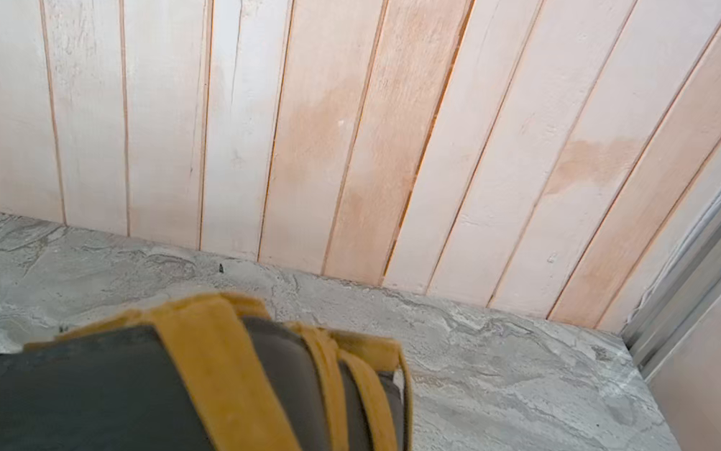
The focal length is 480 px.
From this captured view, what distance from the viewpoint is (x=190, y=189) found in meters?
0.47

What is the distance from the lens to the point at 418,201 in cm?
47.2

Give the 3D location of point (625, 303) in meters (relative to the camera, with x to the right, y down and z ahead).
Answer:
(0.268, 0.075, 0.532)

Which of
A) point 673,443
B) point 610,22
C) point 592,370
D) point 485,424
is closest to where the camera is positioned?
point 610,22

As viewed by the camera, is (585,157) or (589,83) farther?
(585,157)

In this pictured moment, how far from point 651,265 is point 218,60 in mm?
449

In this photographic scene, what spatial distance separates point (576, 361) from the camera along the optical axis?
1.666ft

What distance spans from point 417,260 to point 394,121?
0.474 feet

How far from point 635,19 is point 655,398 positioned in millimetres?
352

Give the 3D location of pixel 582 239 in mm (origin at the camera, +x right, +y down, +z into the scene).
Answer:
(209, 12, 489)

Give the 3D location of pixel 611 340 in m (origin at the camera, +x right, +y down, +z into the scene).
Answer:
(0.260, 0.113, 0.544)

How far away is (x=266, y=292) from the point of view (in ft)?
1.57

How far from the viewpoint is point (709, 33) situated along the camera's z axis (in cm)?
39.0

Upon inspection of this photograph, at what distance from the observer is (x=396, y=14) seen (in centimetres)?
38.7

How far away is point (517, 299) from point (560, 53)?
239mm

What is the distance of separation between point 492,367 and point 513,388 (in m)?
0.02

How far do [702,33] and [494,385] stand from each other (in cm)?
31.0

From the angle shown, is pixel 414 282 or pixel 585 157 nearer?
pixel 585 157

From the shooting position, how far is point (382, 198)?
472mm

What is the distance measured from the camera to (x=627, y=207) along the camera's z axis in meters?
0.47

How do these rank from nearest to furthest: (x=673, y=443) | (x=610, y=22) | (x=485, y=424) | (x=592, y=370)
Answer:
(x=610, y=22), (x=485, y=424), (x=673, y=443), (x=592, y=370)

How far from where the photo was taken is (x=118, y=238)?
488 mm

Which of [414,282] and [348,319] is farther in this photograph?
[414,282]
